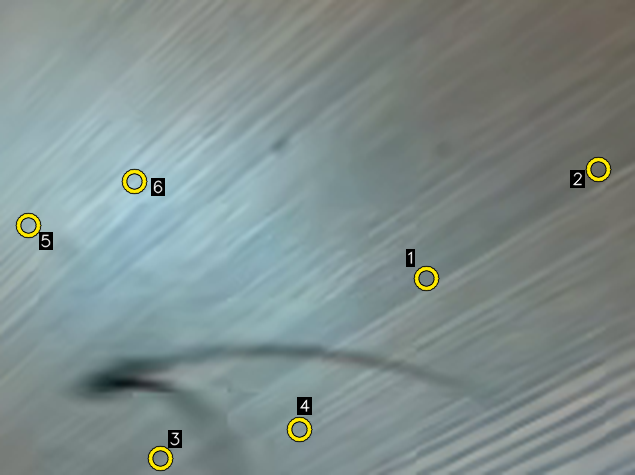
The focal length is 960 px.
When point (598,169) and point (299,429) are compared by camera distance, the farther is point (299,429).
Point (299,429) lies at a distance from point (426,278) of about 0.077 metres.
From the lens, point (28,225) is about 0.365 metres away.
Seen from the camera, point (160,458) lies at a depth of 0.374 metres.
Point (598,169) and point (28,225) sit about 0.210 metres from each other.
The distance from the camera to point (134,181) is 0.341 metres.
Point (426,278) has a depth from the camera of 0.311 metres.
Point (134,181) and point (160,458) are 0.111 metres apart.
